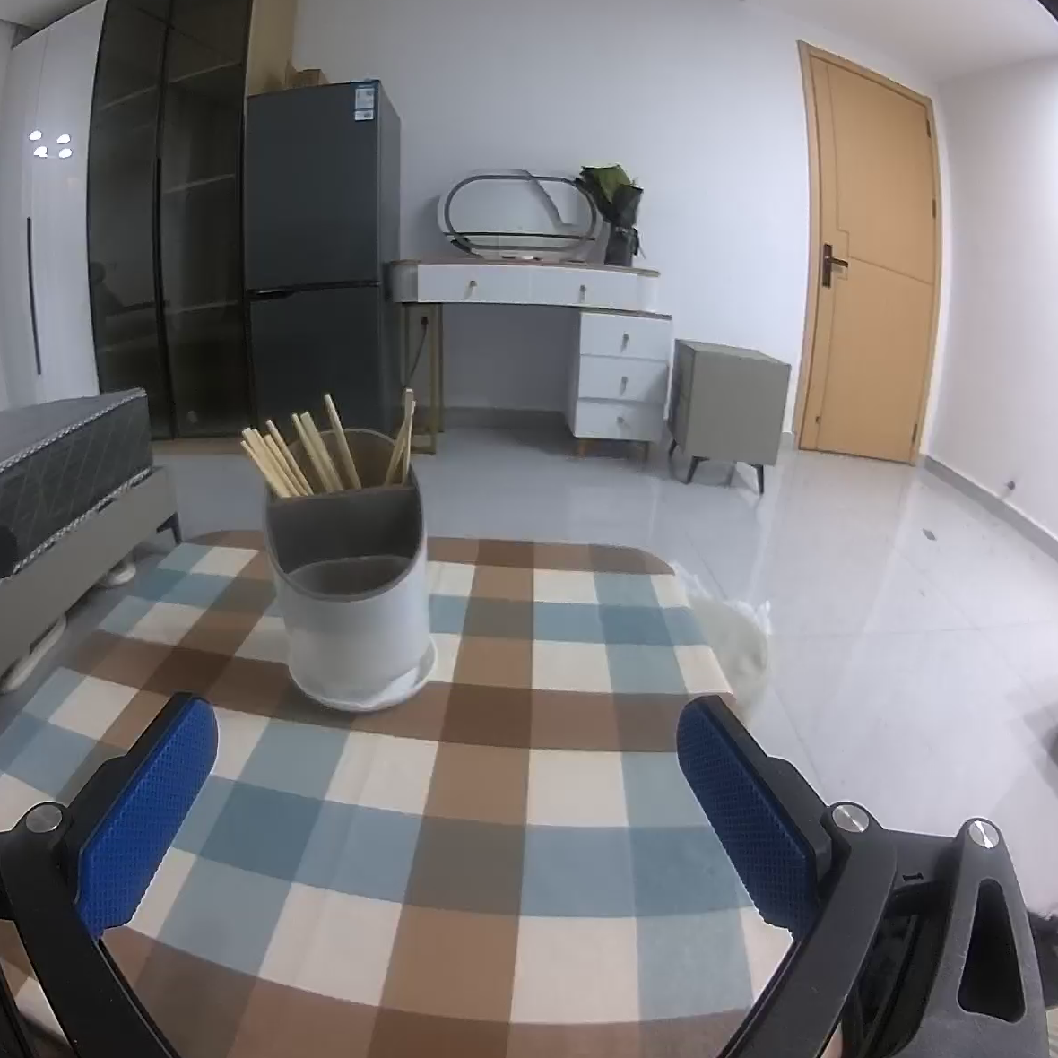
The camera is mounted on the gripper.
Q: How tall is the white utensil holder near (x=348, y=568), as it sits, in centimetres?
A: 14.0 centimeters
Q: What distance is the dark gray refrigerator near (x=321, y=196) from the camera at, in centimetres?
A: 157.2 centimeters
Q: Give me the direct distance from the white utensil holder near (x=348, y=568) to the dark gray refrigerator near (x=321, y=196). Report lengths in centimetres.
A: 172.4 centimeters
